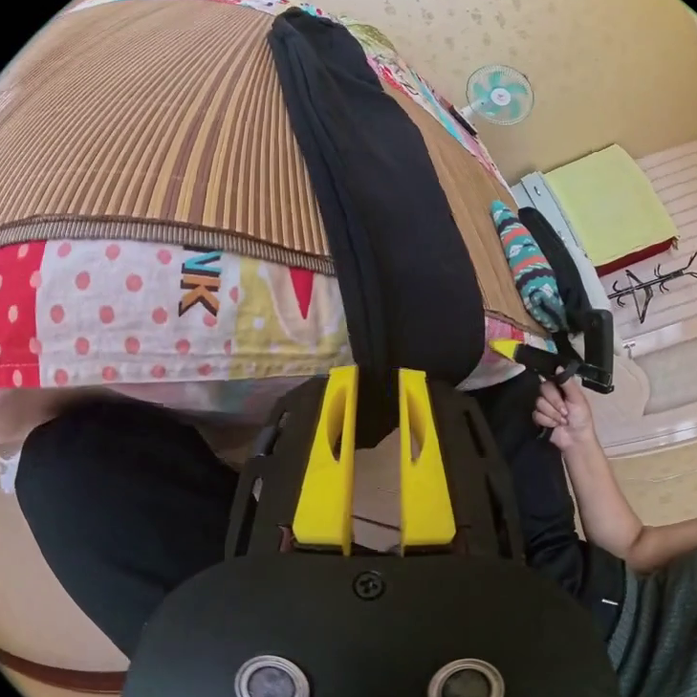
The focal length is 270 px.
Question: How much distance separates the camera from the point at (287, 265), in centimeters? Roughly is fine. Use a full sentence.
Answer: The z-distance from the camera to the point at (287, 265) is 18 cm.

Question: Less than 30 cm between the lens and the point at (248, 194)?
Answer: Yes

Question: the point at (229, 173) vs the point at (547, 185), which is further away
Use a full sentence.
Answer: Comparing how far the point at (229, 173) and the point at (547, 185) are from the camera, the farther is the point at (547, 185).

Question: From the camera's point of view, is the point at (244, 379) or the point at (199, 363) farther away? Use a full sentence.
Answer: As for the point at (199, 363) and the point at (244, 379), the farther away is the point at (244, 379).

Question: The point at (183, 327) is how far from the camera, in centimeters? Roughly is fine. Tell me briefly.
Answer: The depth at the point at (183, 327) is 14 cm.

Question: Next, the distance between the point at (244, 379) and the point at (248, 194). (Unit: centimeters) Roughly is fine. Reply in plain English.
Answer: Straight-line distance, the point at (244, 379) to the point at (248, 194): 13 cm.

